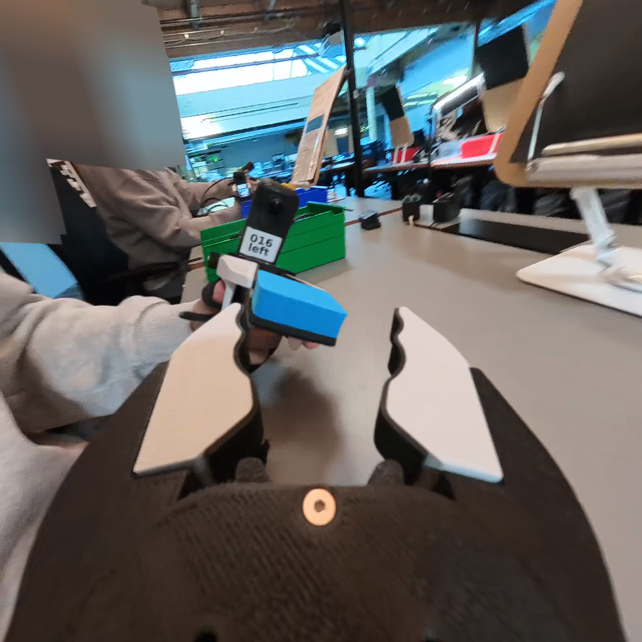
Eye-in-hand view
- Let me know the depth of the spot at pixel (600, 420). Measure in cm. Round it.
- 19 cm.
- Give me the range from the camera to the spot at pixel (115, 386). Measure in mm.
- 293 mm.
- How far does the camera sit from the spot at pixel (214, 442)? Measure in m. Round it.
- 0.07 m.
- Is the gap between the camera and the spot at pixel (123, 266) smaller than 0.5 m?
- No.
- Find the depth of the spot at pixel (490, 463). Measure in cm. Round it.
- 6 cm.
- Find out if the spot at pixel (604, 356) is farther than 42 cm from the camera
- No.
